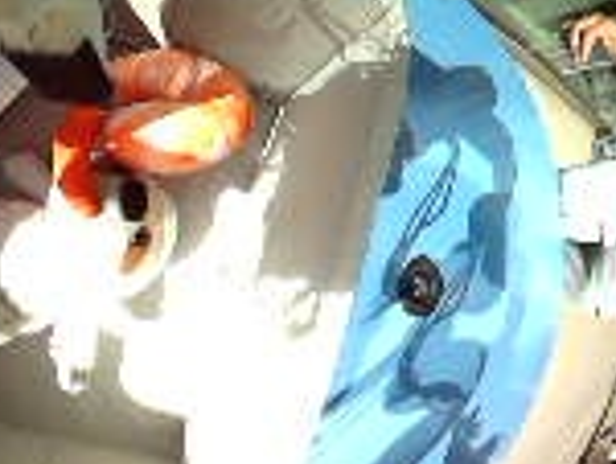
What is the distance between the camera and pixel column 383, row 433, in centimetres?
Approximately 32.2 cm
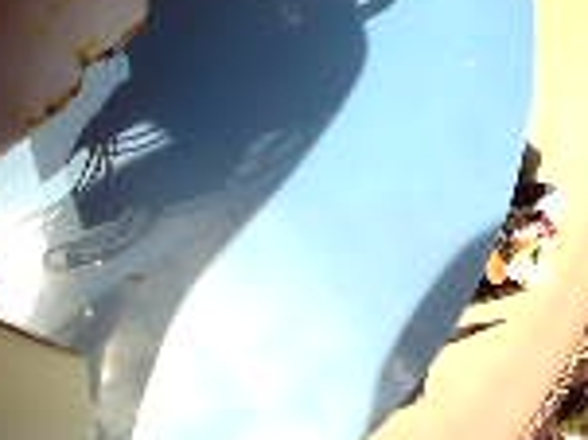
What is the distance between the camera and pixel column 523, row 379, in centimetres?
Approximately 200.4 cm
